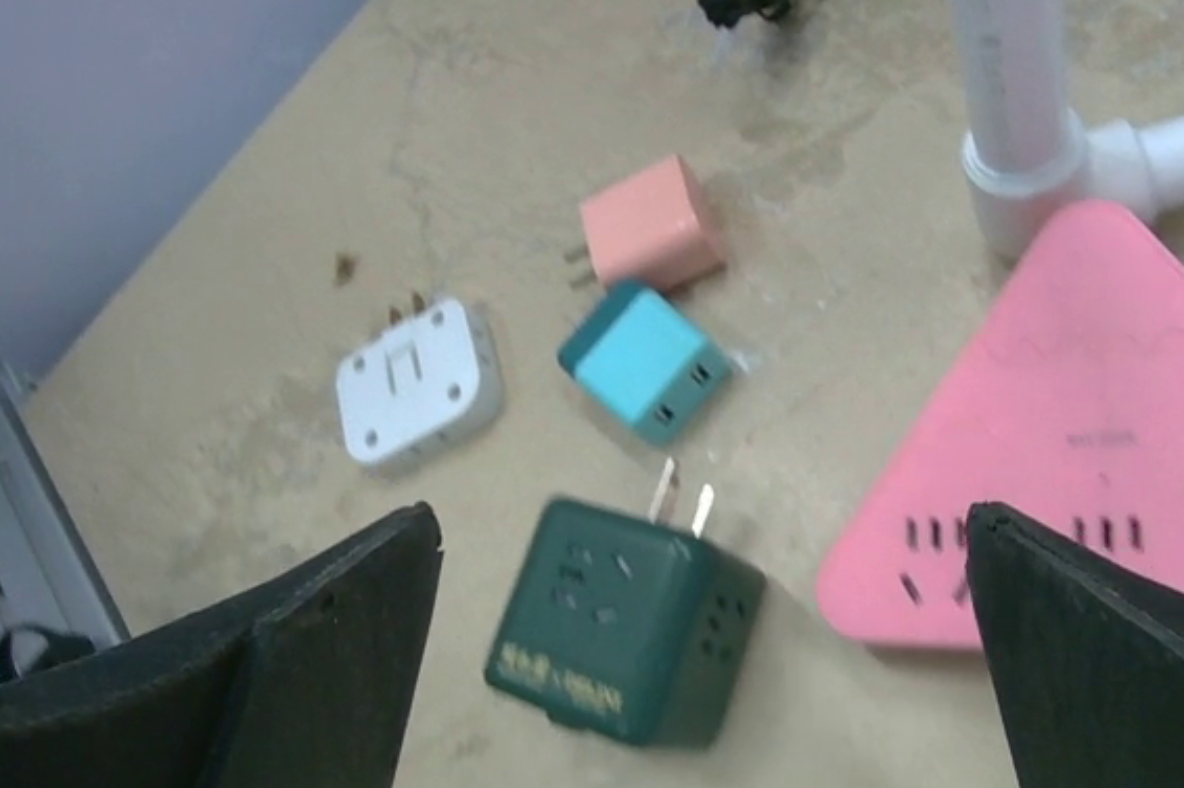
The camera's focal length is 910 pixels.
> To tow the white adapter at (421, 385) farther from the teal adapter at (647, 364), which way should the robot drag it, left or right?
Left.
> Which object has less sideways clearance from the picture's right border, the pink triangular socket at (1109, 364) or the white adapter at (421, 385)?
The pink triangular socket.
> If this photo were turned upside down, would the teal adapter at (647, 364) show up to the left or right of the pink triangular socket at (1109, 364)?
Right.
